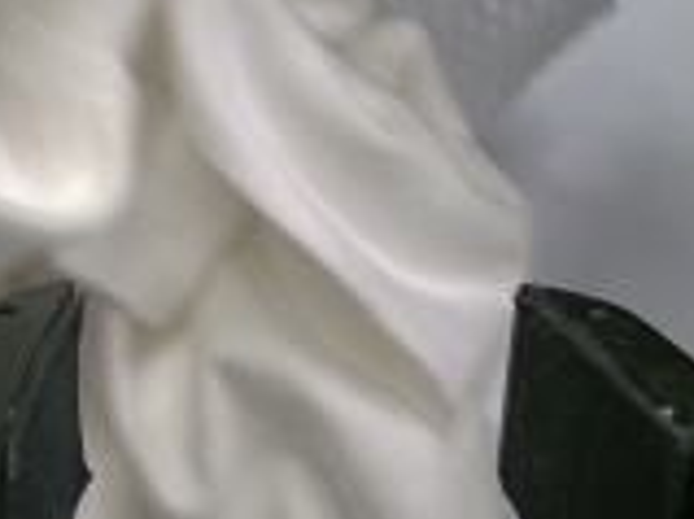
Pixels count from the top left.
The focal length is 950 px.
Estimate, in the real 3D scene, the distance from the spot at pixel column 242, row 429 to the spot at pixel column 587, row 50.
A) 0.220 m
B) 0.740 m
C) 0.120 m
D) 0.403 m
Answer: A)
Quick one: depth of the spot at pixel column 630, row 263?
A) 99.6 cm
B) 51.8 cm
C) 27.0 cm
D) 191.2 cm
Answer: C)
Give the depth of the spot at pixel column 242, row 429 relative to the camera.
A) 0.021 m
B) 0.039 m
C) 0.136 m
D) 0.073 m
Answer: C)
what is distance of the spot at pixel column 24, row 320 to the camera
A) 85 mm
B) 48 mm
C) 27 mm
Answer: A)
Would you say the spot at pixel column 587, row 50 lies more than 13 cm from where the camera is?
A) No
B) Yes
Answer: B)
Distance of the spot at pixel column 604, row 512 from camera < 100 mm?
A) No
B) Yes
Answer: B)
